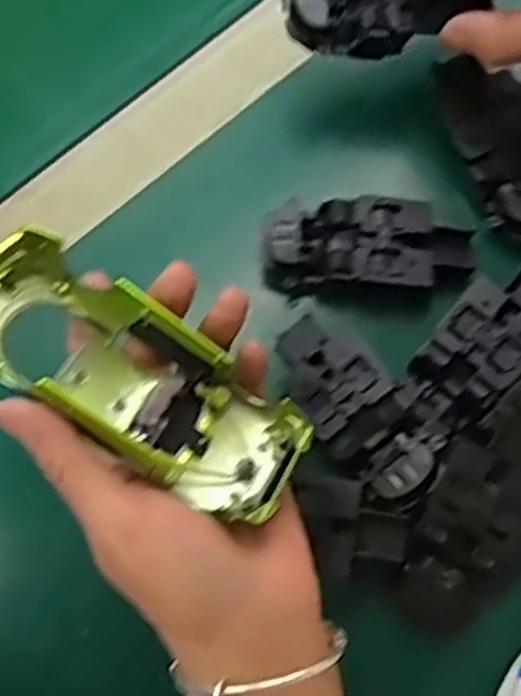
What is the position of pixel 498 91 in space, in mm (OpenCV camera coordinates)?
(118, -126, 411)

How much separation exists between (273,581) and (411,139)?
0.276 m

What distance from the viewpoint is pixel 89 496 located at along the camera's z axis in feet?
0.918

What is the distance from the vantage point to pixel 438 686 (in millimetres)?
361

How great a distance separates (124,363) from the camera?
12.93 inches

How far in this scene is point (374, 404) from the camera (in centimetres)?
36.4

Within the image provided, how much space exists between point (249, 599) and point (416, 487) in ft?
0.349

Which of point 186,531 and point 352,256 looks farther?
point 352,256

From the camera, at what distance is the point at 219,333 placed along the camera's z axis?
31.3cm

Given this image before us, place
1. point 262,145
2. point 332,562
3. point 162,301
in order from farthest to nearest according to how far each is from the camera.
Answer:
point 262,145 > point 332,562 > point 162,301

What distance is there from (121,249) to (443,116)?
19.9 cm

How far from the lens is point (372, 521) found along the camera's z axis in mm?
354

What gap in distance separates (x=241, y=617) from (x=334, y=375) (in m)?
0.133

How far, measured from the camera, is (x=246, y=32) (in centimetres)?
45.6

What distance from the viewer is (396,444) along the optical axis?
1.186 ft

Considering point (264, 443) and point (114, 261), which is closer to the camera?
point (264, 443)

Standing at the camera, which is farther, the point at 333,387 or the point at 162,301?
the point at 333,387

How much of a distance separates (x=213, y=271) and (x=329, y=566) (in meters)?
0.223

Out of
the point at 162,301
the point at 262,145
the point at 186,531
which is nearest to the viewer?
the point at 186,531

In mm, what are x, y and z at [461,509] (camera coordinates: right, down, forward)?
(89, 71, 353)

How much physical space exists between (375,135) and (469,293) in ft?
0.437

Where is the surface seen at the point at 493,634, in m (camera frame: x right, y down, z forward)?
(0.108, 0.133, 0.364)

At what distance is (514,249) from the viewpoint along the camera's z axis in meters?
0.406
